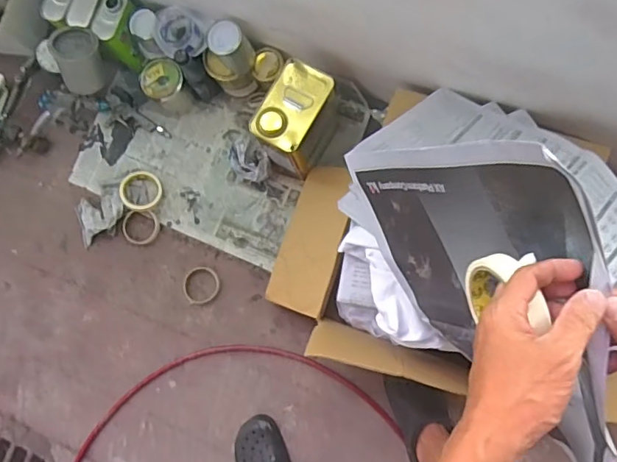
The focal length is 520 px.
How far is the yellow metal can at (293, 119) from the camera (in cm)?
110.3
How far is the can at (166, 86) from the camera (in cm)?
121.7
